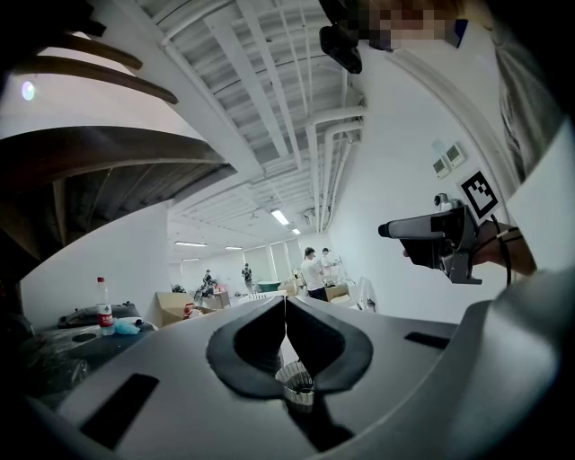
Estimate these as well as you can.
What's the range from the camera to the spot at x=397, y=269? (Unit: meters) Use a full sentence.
Judging by eye, the spot at x=397, y=269 is 1.12m from the camera.
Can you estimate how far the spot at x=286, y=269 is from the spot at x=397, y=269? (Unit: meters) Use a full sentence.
The segment joining the spot at x=397, y=269 and the spot at x=286, y=269 has a length of 4.35m.
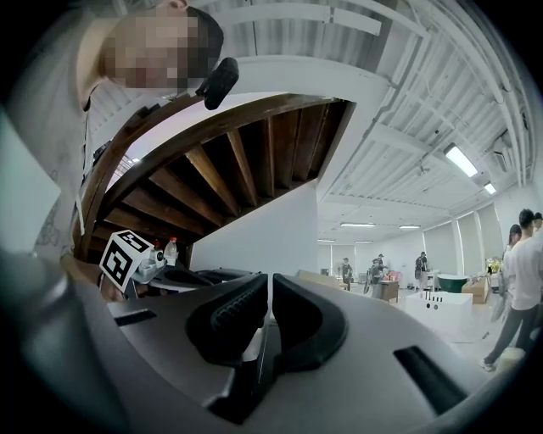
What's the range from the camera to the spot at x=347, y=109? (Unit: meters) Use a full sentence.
Judging by eye, the spot at x=347, y=109 is 0.86m from the camera.
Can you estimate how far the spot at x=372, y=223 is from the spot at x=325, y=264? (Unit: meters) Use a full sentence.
The segment joining the spot at x=325, y=264 and the spot at x=372, y=223 has a length of 2.30m.
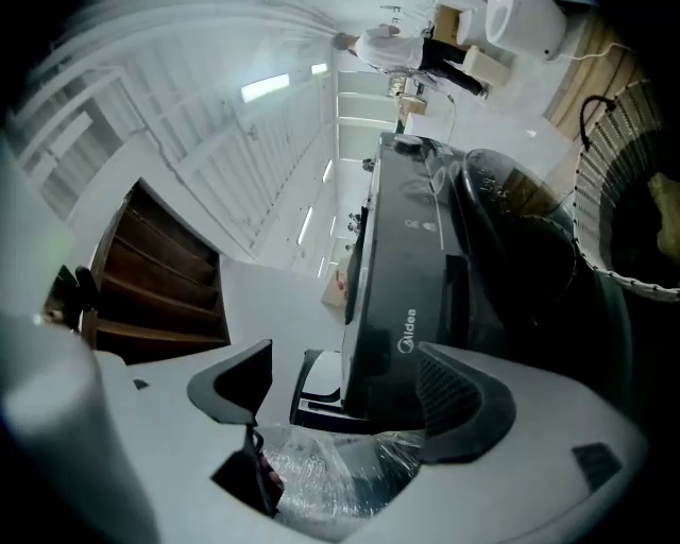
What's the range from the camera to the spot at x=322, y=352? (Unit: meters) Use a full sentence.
Judging by eye, the spot at x=322, y=352 is 1.03m from the camera.
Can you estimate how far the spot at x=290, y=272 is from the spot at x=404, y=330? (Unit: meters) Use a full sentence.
The segment joining the spot at x=404, y=330 and the spot at x=290, y=272 has a length of 1.72m.
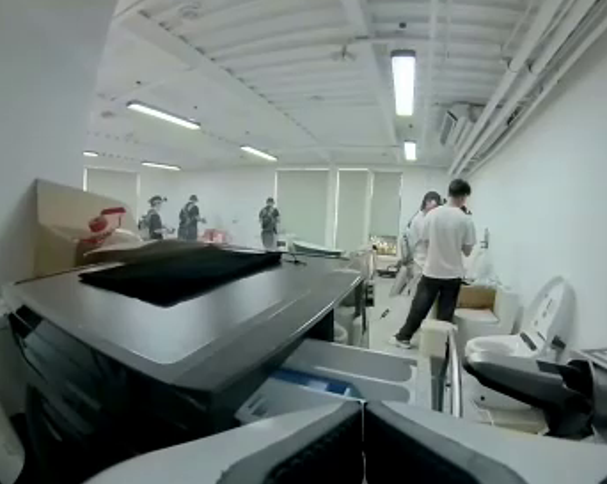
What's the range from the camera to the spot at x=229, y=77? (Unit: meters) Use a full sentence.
Judging by eye, the spot at x=229, y=77 is 3.02m from the camera.
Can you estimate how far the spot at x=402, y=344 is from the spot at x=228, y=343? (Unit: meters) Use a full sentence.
The segment joining the spot at x=228, y=343 and the spot at x=402, y=344 has a length of 2.68m.
